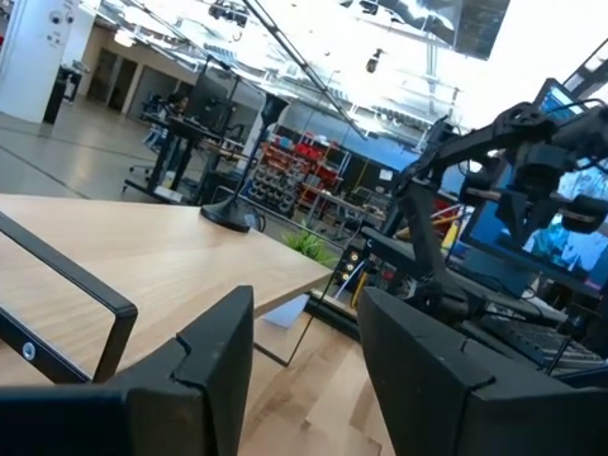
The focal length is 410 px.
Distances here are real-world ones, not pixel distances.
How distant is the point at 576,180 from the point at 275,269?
2.959 feet

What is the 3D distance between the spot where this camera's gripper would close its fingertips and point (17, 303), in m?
0.150

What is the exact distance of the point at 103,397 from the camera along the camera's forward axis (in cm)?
3.4

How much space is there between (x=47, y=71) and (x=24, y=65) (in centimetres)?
17.5

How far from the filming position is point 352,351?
66.3 cm

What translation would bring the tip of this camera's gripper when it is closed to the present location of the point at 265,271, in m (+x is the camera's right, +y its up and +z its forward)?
(-0.038, -0.022, 0.280)

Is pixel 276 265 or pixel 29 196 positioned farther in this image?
pixel 276 265

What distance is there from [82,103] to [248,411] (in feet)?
15.708

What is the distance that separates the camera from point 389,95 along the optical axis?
3892mm

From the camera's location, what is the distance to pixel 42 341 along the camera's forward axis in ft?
0.528

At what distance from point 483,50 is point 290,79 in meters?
1.715

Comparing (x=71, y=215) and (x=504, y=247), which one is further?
(x=504, y=247)

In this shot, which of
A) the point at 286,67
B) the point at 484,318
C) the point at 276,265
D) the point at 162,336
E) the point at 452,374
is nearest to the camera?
the point at 452,374

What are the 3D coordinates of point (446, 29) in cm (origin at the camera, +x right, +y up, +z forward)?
(107.4, 150.4, 320.2)

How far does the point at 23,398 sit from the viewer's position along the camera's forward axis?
0.033m

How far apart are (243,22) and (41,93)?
6.518 feet

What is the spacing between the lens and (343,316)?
741 mm

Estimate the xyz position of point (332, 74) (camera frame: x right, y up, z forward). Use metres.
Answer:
(0.264, 1.468, 3.957)

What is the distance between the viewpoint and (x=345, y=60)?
12.745 feet

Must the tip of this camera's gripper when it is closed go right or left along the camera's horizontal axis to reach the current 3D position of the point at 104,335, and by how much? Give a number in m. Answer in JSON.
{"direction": "left", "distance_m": 0.094}

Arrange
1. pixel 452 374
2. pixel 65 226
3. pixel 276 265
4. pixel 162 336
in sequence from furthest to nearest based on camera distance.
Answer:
1. pixel 276 265
2. pixel 65 226
3. pixel 162 336
4. pixel 452 374

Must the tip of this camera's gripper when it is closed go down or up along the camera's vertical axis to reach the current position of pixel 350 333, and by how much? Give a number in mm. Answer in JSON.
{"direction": "down", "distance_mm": 162}

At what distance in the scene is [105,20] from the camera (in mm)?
4108

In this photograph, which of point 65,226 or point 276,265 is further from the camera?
point 276,265

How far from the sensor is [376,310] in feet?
0.306

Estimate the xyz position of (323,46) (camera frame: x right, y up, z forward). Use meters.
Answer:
(0.178, 1.709, 3.890)

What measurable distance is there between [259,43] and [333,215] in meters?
1.854
